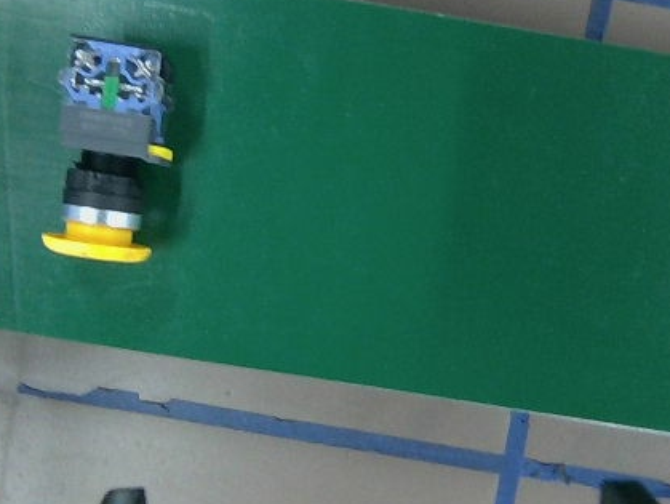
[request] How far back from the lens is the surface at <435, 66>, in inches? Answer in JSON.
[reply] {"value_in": 11.5}
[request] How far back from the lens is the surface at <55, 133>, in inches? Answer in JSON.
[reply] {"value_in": 11.4}
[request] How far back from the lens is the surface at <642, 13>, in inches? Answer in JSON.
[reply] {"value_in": 14.2}
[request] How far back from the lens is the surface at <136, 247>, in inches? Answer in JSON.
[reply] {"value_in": 11.3}
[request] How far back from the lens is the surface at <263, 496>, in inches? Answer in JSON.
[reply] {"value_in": 15.0}
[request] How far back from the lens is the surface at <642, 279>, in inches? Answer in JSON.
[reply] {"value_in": 11.9}
